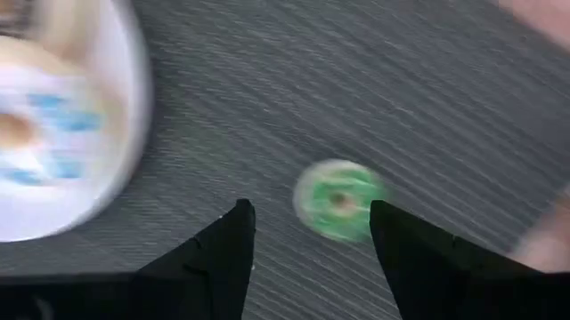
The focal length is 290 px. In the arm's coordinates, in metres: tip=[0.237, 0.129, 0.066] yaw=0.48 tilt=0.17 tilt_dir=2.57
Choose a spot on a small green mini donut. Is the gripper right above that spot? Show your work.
Small green mini donut: pixel (339, 187)
Going straight down, the gripper lands at: (313, 165)
Offset right in the image ~ 0.016 m
Offset up in the image ~ -0.009 m
Image right, in the arm's axes = (cos(yaw), sin(yaw)) = (cos(0.48), sin(0.48)) = (0.887, 0.462)
Image up, in the arm's axes = (-sin(yaw), cos(yaw)) = (-0.462, 0.887)
Move = offset right * image right + offset up * image up = 0.016 * (0.887, 0.462) + (-0.009) * (-0.462, 0.887) = (0.018, -0.001) m
New position = tip + move = (0.237, 0.129) + (0.018, -0.001) = (0.255, 0.128) m
Distance to move = sqrt(0.018**2 + (-0.001)**2) = 0.018 m
Lined up (within 0.02 m)? 0.018 < 0.02, so yes
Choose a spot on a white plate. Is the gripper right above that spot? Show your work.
White plate: pixel (32, 219)
Going straight down, the gripper lands at: (313, 165)
Offset right in the image ~ -0.177 m
Offset up in the image ~ -0.032 m
Image right, in the arm's axes = (cos(yaw), sin(yaw)) = (cos(0.48), sin(0.48)) = (0.887, 0.462)
Image up, in the arm's axes = (-sin(yaw), cos(yaw)) = (-0.462, 0.887)
Move = offset right * image right + offset up * image up = -0.177 * (0.887, 0.462) + (-0.032) * (-0.462, 0.887) = (-0.142, -0.110) m
New position = tip + move = (0.237, 0.129) + (-0.142, -0.110) = (0.095, 0.019) m
Distance to move = sqrt((-0.142)**2 + (-0.110)**2) = 0.180 m
Lined up (within 0.02 m)? 0.180 >= 0.02, so no
